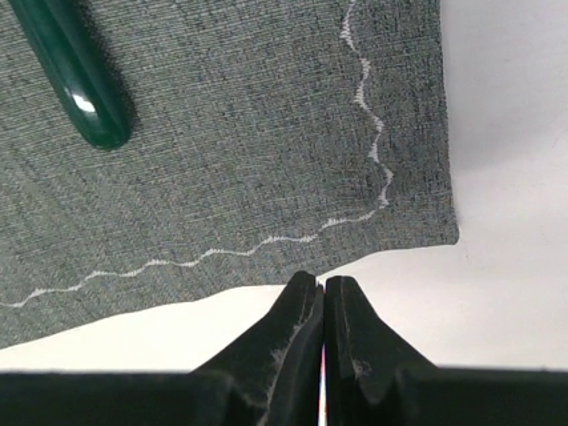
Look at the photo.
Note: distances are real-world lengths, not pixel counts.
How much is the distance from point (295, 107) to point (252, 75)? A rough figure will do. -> 16 mm
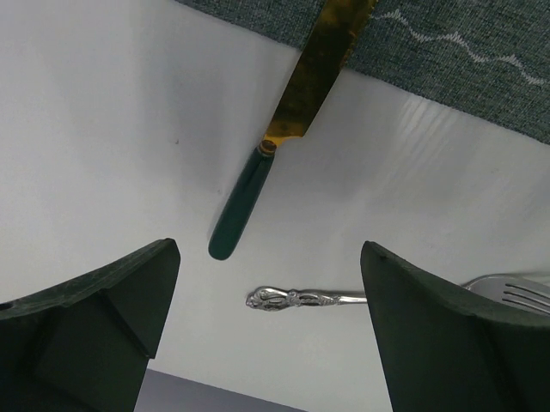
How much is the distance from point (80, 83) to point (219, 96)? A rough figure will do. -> 63 mm
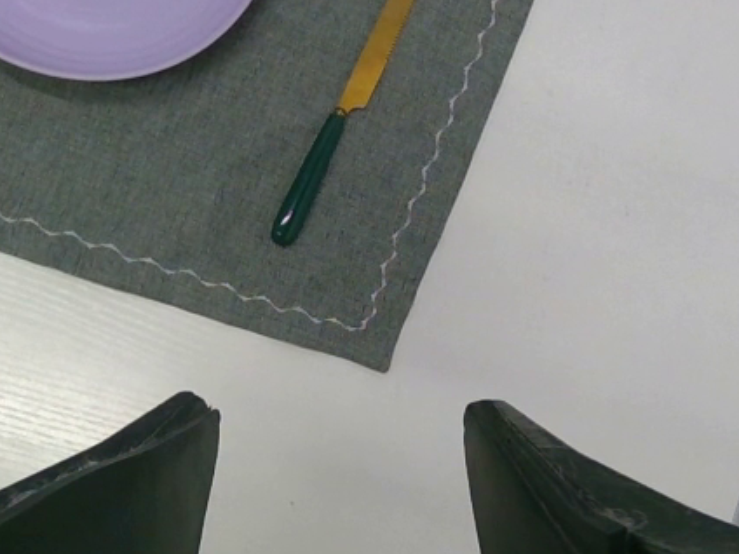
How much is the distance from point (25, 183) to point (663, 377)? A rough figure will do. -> 408 mm
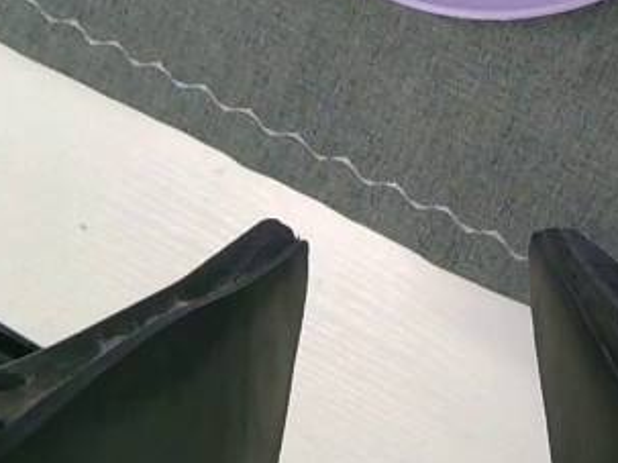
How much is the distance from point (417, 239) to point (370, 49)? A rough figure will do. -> 78 mm
